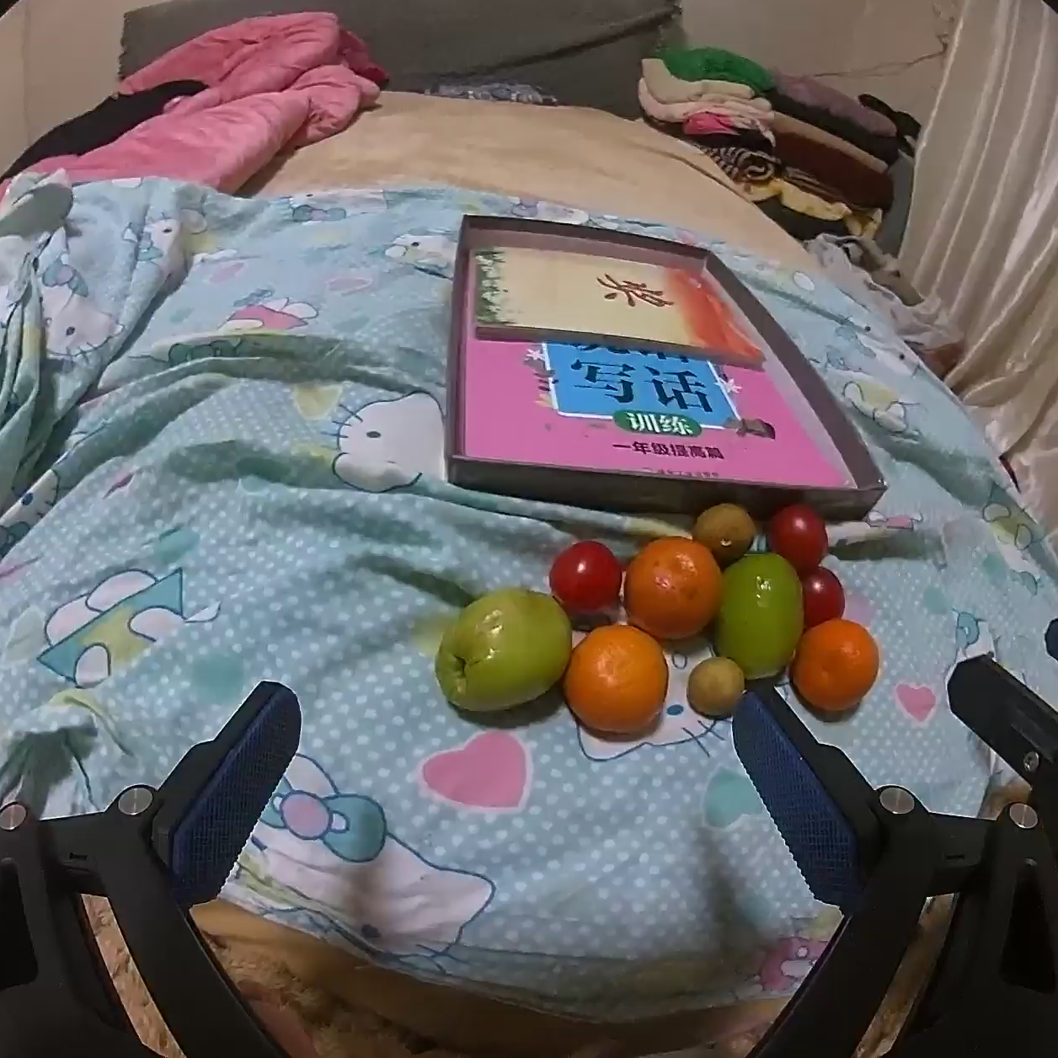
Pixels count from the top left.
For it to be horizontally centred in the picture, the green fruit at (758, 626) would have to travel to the left.
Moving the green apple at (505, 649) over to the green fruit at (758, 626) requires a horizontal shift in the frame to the right.
